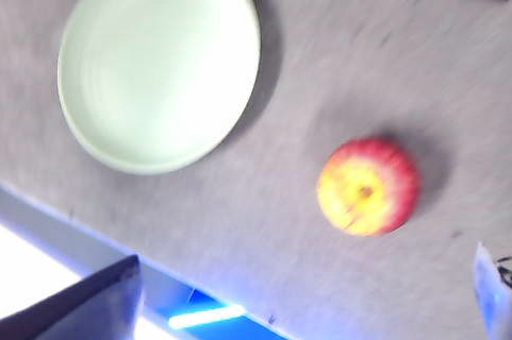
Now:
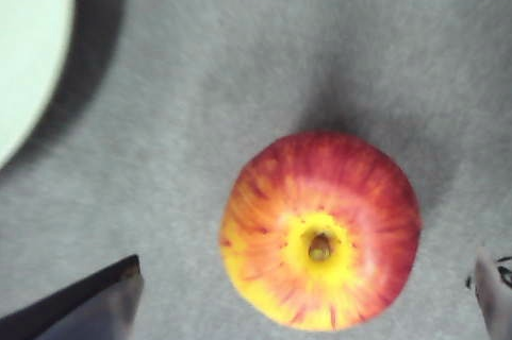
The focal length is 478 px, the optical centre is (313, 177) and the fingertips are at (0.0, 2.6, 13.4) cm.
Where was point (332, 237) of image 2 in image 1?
[371, 186]
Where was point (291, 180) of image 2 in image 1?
[353, 156]
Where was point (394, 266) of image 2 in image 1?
[401, 202]
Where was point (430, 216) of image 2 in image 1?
[437, 194]
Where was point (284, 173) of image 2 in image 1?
[350, 153]
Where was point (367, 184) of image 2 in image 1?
[390, 161]
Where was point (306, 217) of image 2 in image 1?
[358, 174]
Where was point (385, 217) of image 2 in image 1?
[398, 178]
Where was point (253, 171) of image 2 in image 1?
[336, 153]
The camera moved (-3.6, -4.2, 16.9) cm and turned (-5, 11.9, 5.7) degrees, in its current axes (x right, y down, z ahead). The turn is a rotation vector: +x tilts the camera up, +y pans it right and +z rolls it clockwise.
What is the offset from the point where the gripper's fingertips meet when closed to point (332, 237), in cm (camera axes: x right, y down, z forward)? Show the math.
In image 1: (371, 186)
Lens distortion: small
Without the rotation = (371, 186) rotated by (5, -11.9, -5.7) degrees = (270, 143)
Parallax in y = 143 - 237 = -94 px
Pixels from centre = 143 - 177 = -34 px
Depth = (focal length * move down - pixels from centre * move ahead) / parallax = (478 * (-4.2) - (-34) * 16.9) / (-94) = (-2007.6 - (-574.6)) / (-94) = -1433 / (-94) = 15.2 cm
Right of the camera = (x - centre x) * depth / focal length = (332 - 313) * 15.2 / 478 = 0.6 cm
Down from the camera = (y - centre y) * depth / focal length = (237 - 177) * 15.2 / 478 = 1.9 cm
From the fingertips = (right, down, depth) - fingertips = (0.6, 1.9, 15.2) - (0.0, 2.6, 13.4) = (0.6, -0.7, 1.8) cm
Would the fingertips close on that exact spot? no
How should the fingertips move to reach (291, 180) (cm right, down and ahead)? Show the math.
In image 1: (353, 156)
Lens distortion: small
Without the rotation = (353, 156) rotated by (5, -11.9, -5.7) degrees = (249, 115)
Parallax in y = 115 - 180 = -65 px
Pixels from centre = 115 - 177 = -62 px
Depth = (focal length * move down - pixels from centre * move ahead) / parallax = (478 * (-4.2) - (-62) * 16.9) / (-65) = (-2007.6 - (-1047.8)) / (-65) = -959.8 / (-65) = 14.8 cm
Right of the camera = (x - centre x) * depth / focal length = (291 - 313) * 14.8 / 478 = -0.7 cm
Down from the camera = (y - centre y) * depth / focal length = (180 - 177) * 14.8 / 478 = 0.1 cm
From the fingertips = (right, down, depth) - fingertips = (-0.7, 0.1, 14.8) - (0.0, 2.6, 13.4) = (-0.7, -2.5, 1.4) cm
Would the fingertips close on that exact spot? no
